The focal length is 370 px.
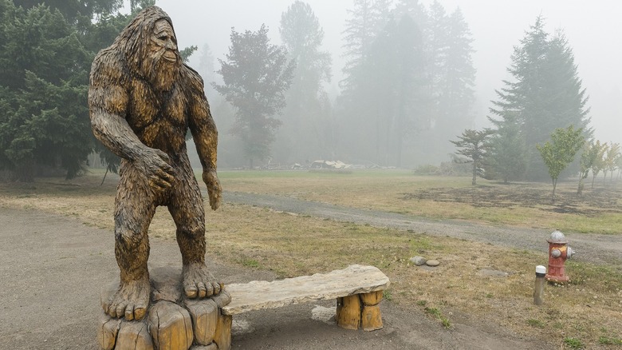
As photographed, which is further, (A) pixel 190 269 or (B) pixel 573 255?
(B) pixel 573 255

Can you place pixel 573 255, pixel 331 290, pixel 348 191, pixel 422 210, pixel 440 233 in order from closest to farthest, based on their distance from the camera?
1. pixel 331 290
2. pixel 573 255
3. pixel 440 233
4. pixel 422 210
5. pixel 348 191

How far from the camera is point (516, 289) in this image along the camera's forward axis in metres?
5.03

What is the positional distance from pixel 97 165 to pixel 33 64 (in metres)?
21.8

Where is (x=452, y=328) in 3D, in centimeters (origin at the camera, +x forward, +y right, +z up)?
(392, 150, -162)

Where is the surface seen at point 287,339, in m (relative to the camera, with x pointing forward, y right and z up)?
(3.60, -0.23, -1.60)

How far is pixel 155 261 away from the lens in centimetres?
621

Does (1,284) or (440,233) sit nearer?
(1,284)

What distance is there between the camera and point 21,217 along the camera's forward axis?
9.44m

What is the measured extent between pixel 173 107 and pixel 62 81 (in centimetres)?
1217

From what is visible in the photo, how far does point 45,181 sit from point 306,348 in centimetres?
1800

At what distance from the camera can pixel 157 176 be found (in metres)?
2.71

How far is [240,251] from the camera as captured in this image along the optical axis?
682cm

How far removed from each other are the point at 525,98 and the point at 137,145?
120 ft

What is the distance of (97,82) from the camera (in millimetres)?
2859

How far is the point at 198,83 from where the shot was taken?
10.8 feet

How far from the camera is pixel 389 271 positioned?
5.75 meters

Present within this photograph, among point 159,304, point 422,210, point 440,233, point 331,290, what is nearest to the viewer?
point 159,304

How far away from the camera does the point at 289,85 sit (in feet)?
133

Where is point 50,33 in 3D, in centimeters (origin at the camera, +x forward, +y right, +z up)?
(1373, -968, 523)

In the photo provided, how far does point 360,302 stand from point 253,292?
3.62ft

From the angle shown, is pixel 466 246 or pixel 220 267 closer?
pixel 220 267

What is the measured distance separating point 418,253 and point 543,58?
111 ft
